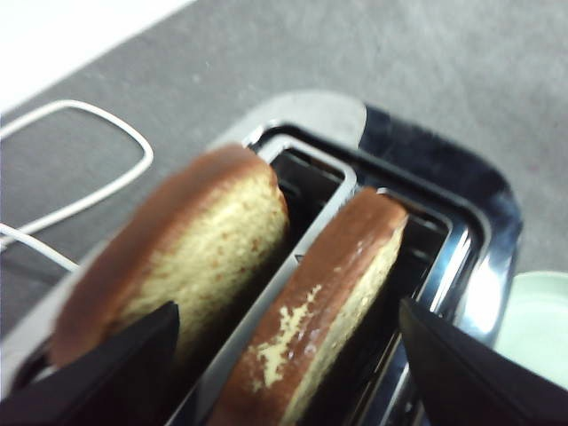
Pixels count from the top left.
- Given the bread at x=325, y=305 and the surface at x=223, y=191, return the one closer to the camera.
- the bread at x=325, y=305
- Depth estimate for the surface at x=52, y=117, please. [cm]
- 47.3 centimetres
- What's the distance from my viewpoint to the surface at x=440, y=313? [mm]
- 158 millimetres
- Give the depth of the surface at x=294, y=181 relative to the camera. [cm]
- 20.8 centimetres
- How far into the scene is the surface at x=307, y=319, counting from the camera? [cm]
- 11.3 centimetres
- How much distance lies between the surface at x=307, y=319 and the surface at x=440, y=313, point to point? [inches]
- 2.8 inches
